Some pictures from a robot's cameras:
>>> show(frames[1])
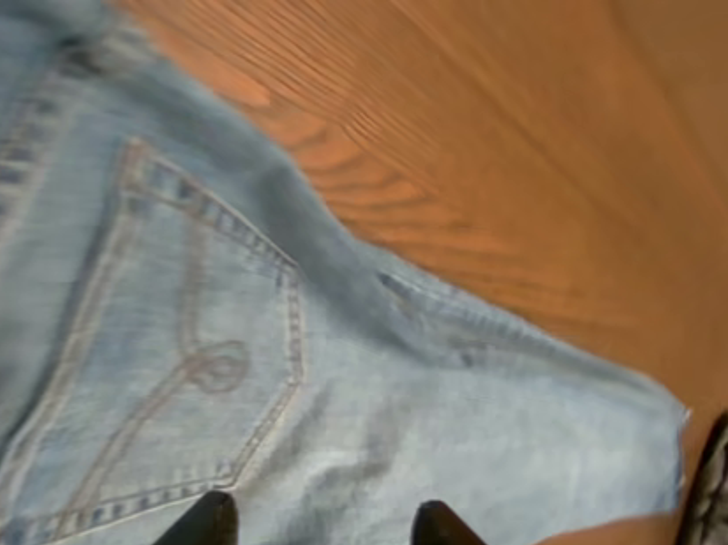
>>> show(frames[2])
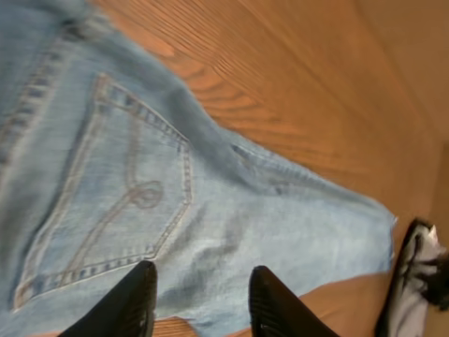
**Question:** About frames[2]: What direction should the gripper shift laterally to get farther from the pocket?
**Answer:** right

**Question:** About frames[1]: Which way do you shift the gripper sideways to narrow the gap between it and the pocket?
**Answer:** left

